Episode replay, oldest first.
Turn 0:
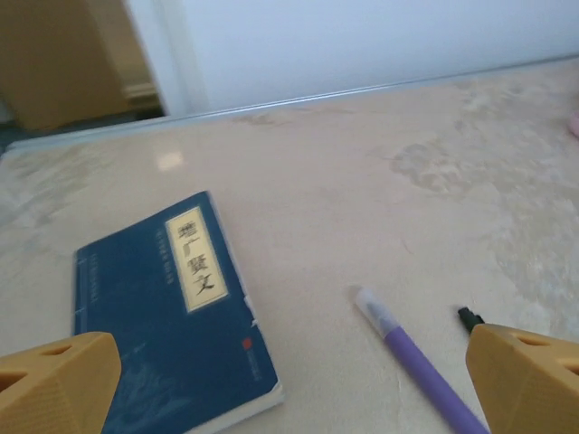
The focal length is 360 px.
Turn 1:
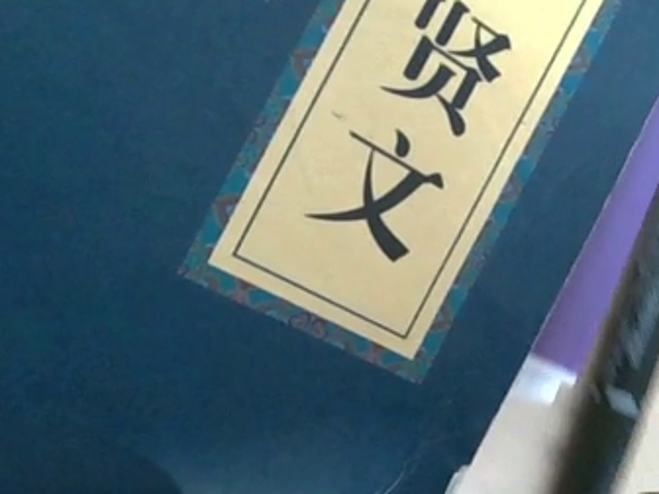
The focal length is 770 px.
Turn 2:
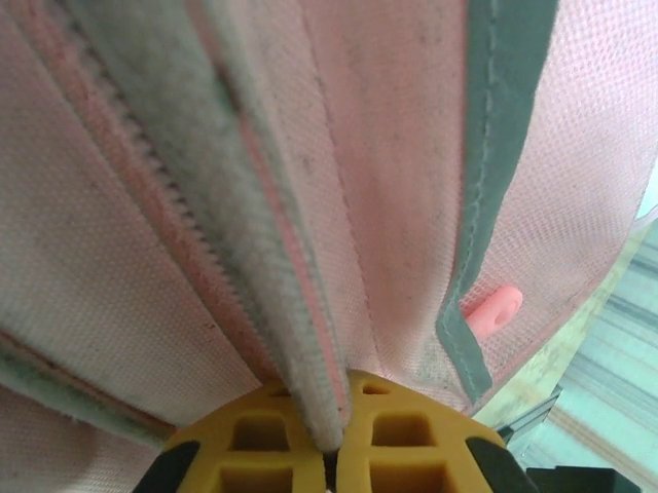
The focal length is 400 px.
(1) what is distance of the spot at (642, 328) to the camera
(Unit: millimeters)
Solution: 638
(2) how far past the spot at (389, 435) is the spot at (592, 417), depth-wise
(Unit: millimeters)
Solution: 607
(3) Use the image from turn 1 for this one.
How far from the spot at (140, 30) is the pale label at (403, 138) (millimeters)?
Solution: 30
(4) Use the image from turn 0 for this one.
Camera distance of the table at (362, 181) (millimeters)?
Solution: 344
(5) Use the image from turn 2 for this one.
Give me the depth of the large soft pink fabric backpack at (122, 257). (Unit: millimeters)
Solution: 64
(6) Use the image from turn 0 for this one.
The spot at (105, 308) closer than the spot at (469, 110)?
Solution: Yes.
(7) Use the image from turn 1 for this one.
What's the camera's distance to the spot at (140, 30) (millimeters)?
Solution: 77
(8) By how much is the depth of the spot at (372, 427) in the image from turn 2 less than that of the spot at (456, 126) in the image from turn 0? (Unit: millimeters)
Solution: 323
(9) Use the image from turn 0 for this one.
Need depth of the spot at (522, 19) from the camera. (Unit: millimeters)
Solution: 513
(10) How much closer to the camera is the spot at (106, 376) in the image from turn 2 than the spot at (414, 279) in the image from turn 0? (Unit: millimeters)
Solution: 195
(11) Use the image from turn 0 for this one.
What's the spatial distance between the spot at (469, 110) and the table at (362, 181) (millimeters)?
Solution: 179
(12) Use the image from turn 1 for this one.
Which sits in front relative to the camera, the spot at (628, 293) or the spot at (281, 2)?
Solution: spot at (281, 2)
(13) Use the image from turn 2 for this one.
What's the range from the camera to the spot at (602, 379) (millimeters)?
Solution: 672
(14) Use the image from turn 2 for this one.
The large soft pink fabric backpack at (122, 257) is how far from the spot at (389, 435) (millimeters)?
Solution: 55
